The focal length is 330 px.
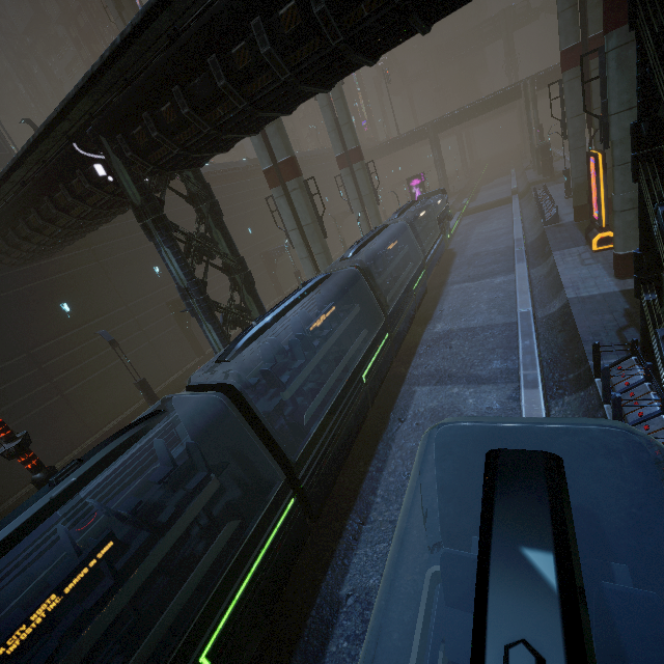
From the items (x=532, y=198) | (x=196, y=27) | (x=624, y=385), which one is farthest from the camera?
(x=532, y=198)

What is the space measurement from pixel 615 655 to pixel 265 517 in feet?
20.5

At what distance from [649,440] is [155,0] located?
1364cm

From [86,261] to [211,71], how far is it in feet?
60.2

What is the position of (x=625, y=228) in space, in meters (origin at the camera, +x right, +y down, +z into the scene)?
(12.00, -4.23, 13.59)

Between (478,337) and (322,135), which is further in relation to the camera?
(322,135)

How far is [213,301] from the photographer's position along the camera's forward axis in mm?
12484

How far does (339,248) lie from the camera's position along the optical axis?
163 ft

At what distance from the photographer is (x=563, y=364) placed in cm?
1226

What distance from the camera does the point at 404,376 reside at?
15883 millimetres

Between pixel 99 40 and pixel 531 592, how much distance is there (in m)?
78.4

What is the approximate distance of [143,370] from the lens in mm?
23156

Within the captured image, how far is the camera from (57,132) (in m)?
9.95

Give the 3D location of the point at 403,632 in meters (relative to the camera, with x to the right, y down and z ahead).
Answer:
(1.54, 6.50, 7.18)

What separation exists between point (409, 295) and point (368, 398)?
7.44 meters

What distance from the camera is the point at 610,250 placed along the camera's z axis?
17422mm

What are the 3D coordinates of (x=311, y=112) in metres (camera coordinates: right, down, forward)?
(-4.14, -44.86, 67.88)

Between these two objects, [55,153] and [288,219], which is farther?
[288,219]

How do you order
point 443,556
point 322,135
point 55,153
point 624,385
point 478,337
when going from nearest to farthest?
point 443,556
point 624,385
point 55,153
point 478,337
point 322,135

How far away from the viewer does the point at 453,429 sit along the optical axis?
3939 millimetres

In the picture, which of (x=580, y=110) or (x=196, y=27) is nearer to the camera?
(x=196, y=27)

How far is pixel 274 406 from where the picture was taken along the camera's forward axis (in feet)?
29.4

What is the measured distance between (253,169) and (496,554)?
132 ft
